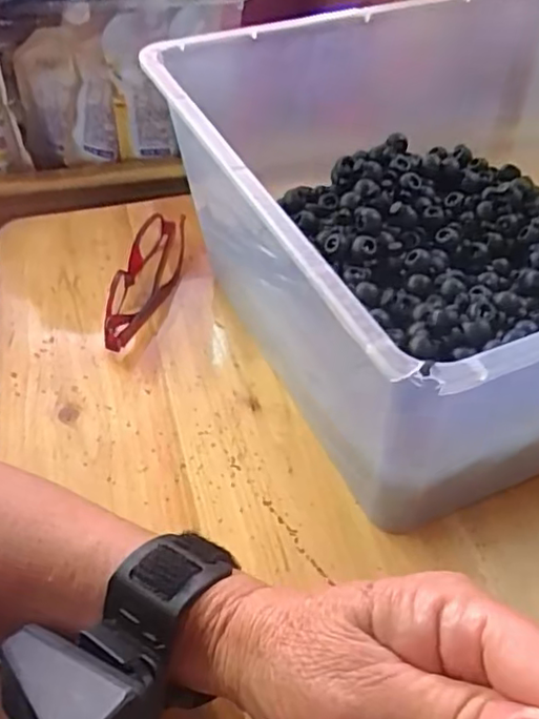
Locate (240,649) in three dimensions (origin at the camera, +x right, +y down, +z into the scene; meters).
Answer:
(-0.009, 0.095, 0.199)

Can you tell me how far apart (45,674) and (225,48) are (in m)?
0.363

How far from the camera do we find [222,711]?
0.263 metres

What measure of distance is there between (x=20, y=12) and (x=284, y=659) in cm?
51.7

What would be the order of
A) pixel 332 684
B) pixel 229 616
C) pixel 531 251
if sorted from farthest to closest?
1. pixel 531 251
2. pixel 229 616
3. pixel 332 684

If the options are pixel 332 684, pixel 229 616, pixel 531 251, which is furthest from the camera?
pixel 531 251

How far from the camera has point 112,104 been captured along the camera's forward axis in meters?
0.570

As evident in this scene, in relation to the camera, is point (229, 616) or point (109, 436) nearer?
point (229, 616)

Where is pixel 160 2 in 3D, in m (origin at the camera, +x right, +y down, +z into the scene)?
(-0.080, -0.260, 0.521)

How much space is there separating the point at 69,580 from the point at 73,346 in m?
0.216

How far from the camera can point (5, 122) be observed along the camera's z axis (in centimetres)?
57.3

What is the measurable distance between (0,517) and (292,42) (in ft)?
1.055

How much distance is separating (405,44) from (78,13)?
248 mm

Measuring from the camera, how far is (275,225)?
0.886 feet

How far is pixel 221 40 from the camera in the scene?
414 millimetres

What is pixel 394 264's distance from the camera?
15.91 inches

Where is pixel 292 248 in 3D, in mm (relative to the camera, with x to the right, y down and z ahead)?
(10, -41, 260)

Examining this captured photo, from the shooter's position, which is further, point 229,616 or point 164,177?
point 164,177

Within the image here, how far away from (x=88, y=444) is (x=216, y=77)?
24.5 centimetres

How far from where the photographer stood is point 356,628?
0.171m

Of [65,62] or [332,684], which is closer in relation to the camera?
[332,684]

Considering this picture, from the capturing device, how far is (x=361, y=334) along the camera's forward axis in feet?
0.729

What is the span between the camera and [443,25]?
511mm
